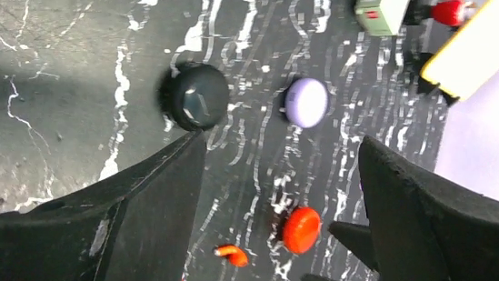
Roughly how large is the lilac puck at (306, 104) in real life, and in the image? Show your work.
True size ~ 4.8 cm
Opposite edges: (306, 78), (306, 127)
Apparent size = 127 - 78 = 49 px
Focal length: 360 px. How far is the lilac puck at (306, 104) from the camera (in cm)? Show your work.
Depth = focal length * true size / apparent size = 360 * 4.8 / 49 = 35.3 cm
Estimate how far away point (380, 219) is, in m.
0.113
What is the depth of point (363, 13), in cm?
40.4
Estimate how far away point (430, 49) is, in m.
0.633
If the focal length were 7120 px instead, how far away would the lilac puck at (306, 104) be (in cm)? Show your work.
Depth = focal length * true size / apparent size = 7120 * 4.8 / 49 = 697.5 cm
